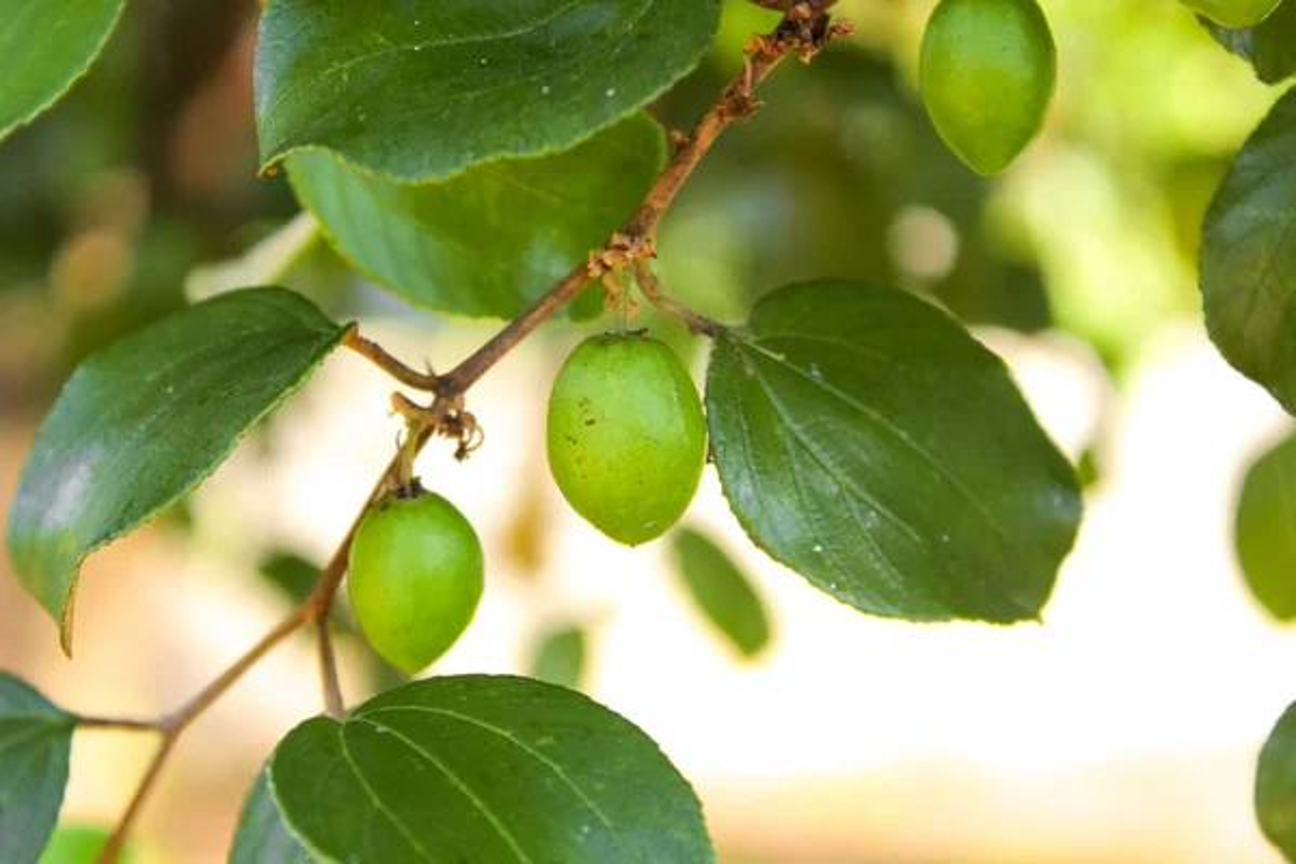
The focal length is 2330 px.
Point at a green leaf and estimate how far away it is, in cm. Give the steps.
Position in the image: (888, 459)
Edge pixels: (729, 333), (1048, 588)
Apparent size = √((1048 - 729)² + (588 - 333)²) = 408 px
Actual size ≈ 6.1 cm
Distance from the camera = focal length · actual size / apparent size = 2330 · 6.1 / 408 = 34.8 cm
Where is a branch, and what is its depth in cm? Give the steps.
Position in the image: (329, 668)
Edge pixels: (322, 616), (340, 722)
Apparent size = √((340 - 322)² + (722 - 616)²) = 108 px
Actual size ≈ 1.6 cm
Distance from the camera = focal length · actual size / apparent size = 2330 · 1.6 / 108 = 34.5 cm
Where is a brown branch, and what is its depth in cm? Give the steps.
Position in the image: (651, 206)
Edge pixels: (461, 392), (824, 29)
Apparent size = √((824 - 461)² + (392 - 29)²) = 513 px
Actual size ≈ 7.2 cm
Distance from the camera = focal length · actual size / apparent size = 2330 · 7.2 / 513 = 32.7 cm
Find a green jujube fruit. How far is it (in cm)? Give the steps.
Position in the image: (627, 437)
Edge pixels: (614, 335), (638, 543)
Apparent size = √((638 - 614)² + (543 - 335)²) = 209 px
Actual size ≈ 2.9 cm
Distance from the camera = focal length · actual size / apparent size = 2330 · 2.9 / 209 = 32.3 cm
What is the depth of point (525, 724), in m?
0.315
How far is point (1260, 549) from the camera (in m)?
0.427
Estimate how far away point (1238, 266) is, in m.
0.324
